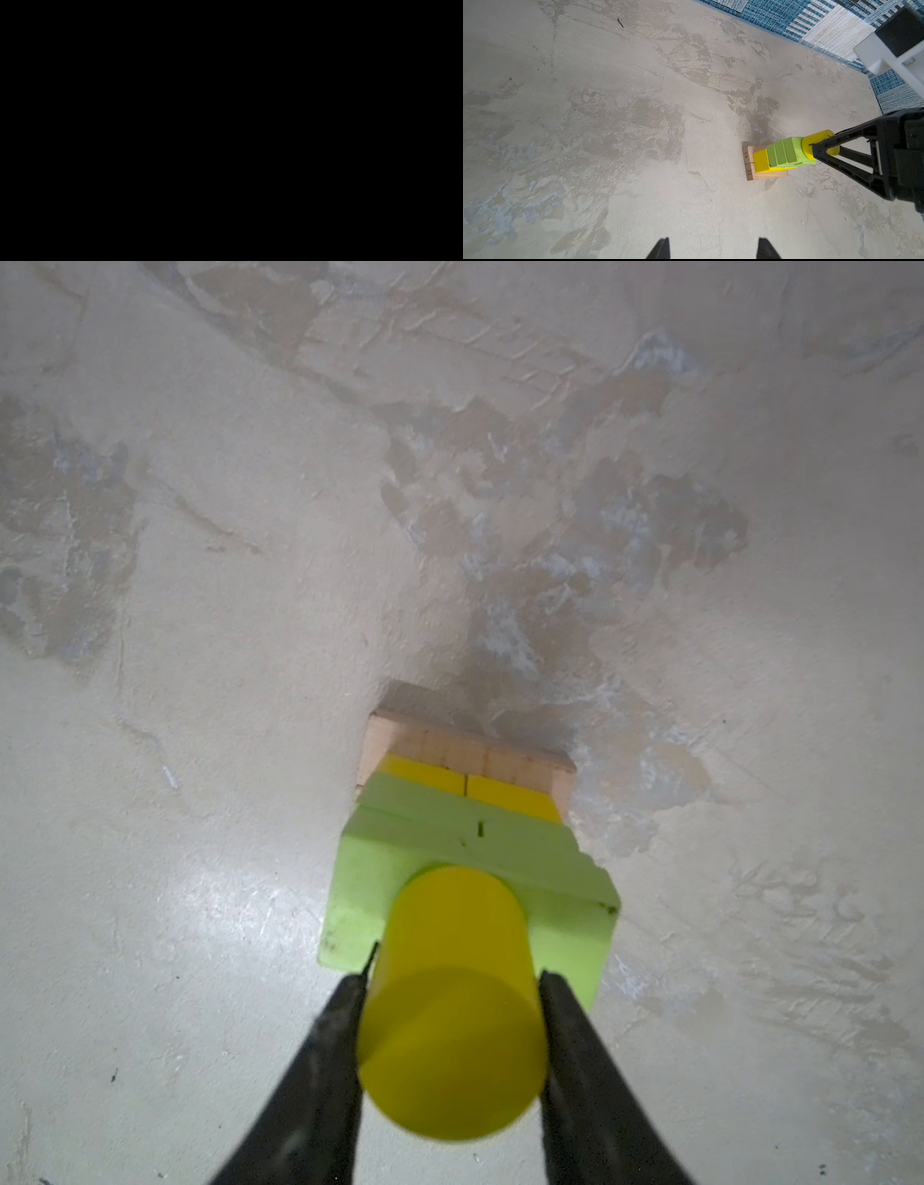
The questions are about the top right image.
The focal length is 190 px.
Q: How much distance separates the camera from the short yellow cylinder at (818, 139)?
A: ~23.6cm
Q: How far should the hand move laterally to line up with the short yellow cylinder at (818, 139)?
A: right 13.1cm
